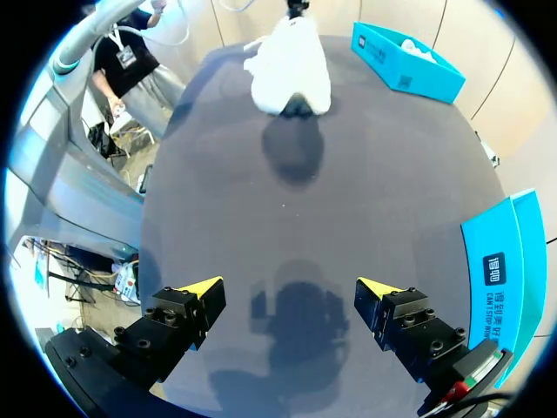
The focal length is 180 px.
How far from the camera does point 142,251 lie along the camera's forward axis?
10.55 inches

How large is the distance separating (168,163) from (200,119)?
0.14 metres

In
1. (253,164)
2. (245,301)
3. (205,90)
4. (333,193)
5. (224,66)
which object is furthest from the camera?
(224,66)

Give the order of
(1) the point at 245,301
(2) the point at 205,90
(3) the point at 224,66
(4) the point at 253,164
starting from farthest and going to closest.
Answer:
(3) the point at 224,66 > (2) the point at 205,90 > (4) the point at 253,164 > (1) the point at 245,301

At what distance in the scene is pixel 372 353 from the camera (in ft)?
0.65

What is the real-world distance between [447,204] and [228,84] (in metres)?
0.64

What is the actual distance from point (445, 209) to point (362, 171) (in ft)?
0.62

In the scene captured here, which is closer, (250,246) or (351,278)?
(351,278)

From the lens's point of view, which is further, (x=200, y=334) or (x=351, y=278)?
(x=351, y=278)

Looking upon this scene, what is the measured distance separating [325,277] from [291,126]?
283 mm

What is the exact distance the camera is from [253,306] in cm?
23.4

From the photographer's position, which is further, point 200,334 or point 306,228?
point 306,228

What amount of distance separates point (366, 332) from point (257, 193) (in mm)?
276

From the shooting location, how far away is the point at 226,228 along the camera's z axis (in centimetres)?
27.5

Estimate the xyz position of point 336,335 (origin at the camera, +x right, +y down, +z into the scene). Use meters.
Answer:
(0.065, 0.173, 0.213)

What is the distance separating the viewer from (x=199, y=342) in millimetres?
66

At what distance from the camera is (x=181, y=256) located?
0.863 feet

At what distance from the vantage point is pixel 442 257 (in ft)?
0.77

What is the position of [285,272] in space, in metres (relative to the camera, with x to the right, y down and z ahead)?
(-0.008, 0.082, 0.249)

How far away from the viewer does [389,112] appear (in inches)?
13.63

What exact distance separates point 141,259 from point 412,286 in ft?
1.59

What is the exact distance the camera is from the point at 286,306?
23.2 centimetres

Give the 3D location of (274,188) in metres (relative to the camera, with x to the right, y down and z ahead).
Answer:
(-0.026, -0.041, 0.293)
